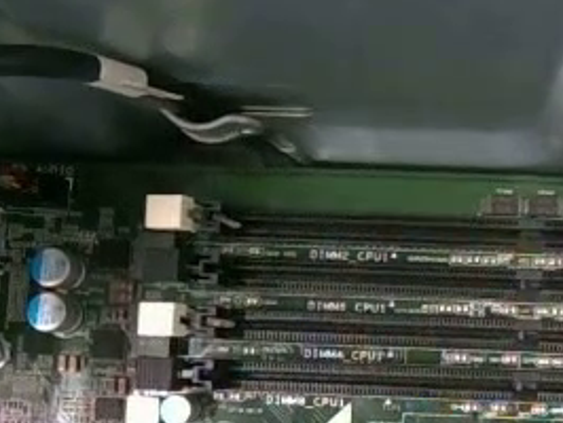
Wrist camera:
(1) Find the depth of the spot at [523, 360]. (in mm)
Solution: About 164 millimetres.
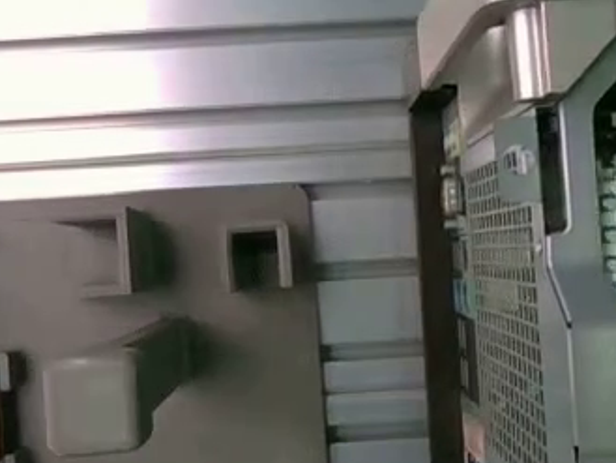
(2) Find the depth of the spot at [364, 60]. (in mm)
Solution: About 368 millimetres.
